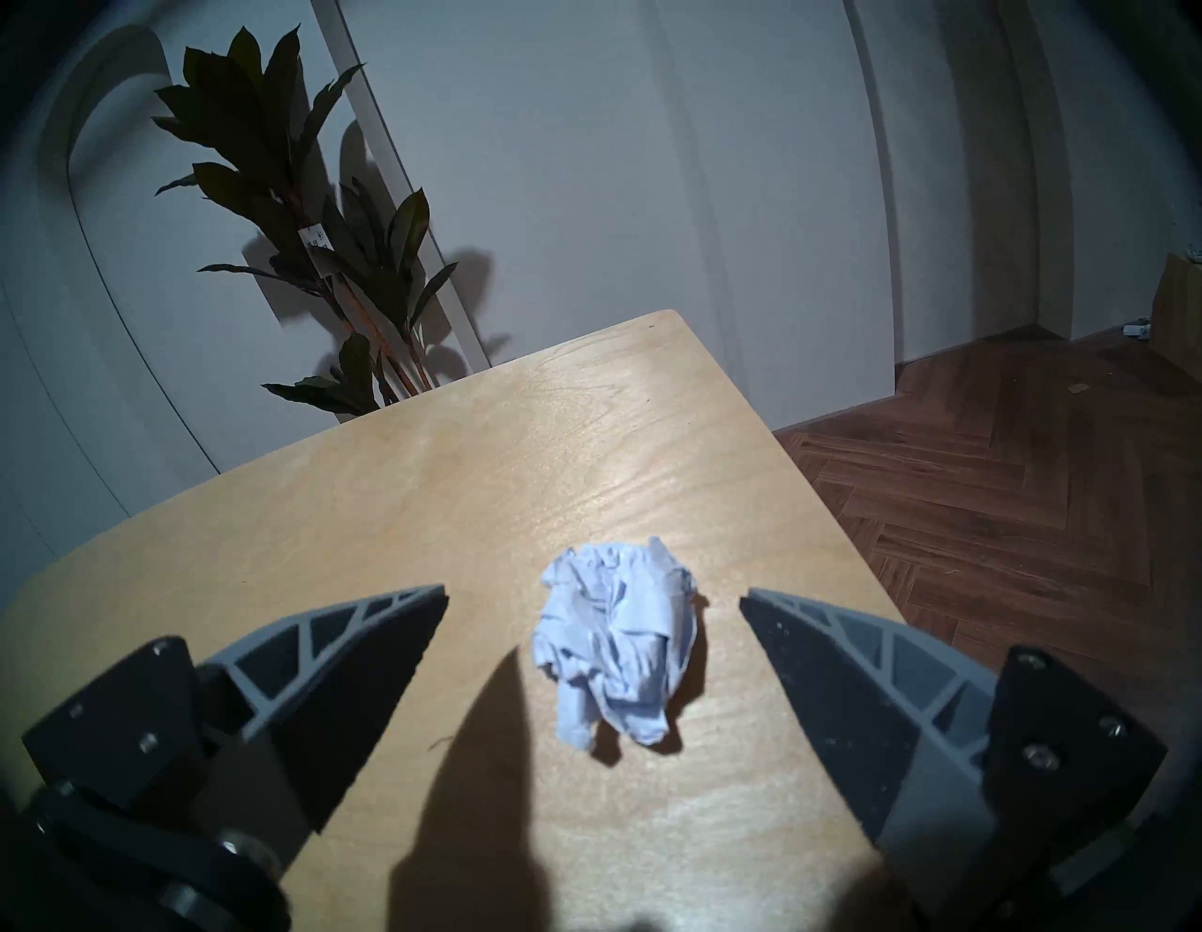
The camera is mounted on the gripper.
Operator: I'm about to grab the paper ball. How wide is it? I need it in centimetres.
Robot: 3.8 cm.
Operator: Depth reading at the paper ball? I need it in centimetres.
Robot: 10.3 cm.
